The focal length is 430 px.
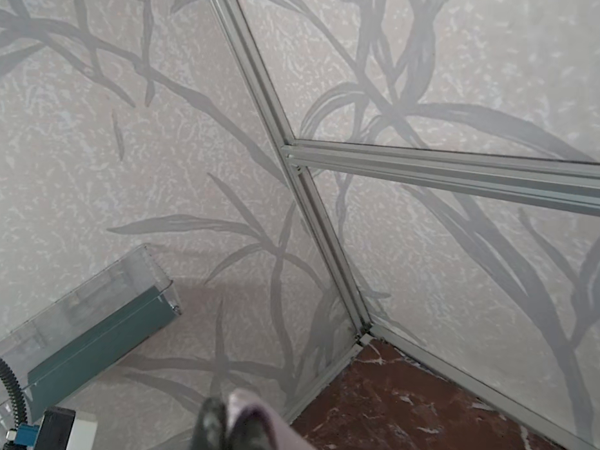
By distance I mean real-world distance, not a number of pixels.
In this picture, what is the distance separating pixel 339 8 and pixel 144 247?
450mm

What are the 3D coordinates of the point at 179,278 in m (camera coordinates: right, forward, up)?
(-0.213, 0.742, -0.086)

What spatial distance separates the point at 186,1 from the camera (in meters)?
0.65

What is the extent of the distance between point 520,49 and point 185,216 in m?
0.52

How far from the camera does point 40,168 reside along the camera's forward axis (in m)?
0.58

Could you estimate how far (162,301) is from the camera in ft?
2.10

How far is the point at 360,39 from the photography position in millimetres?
543

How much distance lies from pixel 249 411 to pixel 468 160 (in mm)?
482

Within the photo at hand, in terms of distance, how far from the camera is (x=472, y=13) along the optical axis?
1.407ft

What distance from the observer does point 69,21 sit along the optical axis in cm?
55.4

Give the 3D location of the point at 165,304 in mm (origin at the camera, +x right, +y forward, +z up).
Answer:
(-204, 640, -110)

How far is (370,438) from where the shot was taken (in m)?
0.76

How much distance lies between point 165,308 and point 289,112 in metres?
0.37

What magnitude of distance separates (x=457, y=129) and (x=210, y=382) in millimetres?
586

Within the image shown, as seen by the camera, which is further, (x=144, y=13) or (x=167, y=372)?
(x=167, y=372)

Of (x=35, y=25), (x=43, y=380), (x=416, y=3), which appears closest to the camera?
(x=416, y=3)

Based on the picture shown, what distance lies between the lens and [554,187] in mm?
449

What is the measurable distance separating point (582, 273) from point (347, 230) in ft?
1.24

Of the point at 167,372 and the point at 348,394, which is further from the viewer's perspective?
the point at 348,394

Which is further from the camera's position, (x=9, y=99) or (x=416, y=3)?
(x=9, y=99)

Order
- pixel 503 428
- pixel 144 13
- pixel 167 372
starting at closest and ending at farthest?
pixel 144 13, pixel 503 428, pixel 167 372

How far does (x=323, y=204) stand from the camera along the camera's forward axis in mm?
852

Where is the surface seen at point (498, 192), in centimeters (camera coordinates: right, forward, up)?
(19.7, 49.1, 3.5)
